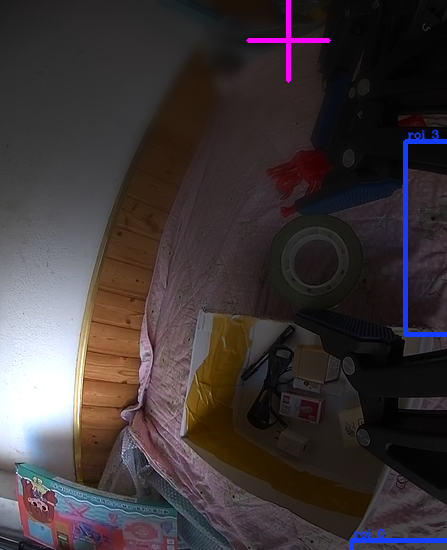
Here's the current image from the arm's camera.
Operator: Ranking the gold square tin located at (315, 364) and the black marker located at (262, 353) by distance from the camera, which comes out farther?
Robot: Farther: the black marker
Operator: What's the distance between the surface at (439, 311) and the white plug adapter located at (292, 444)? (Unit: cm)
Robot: About 26.9 centimeters.
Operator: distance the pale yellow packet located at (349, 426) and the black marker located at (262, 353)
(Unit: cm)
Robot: About 20.5 centimeters apart.
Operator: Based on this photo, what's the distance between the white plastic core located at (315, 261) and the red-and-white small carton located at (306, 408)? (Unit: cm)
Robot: 28.0 centimeters
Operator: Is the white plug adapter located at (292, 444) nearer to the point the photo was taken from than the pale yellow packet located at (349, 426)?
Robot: No
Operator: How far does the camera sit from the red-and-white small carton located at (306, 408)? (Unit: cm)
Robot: About 30.6 centimeters from the camera.
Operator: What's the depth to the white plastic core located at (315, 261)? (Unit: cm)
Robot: Maybe 12.1 centimeters.
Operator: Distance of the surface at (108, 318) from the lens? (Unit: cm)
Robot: 66.0 centimeters from the camera.
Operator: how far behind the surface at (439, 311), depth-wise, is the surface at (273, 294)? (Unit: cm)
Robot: The gap is 22.7 centimeters.
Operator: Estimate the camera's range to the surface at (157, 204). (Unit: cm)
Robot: Its depth is about 72.8 centimeters.
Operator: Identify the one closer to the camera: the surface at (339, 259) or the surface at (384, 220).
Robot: The surface at (339, 259).
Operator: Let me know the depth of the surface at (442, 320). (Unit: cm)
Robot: 20.1 centimeters from the camera.
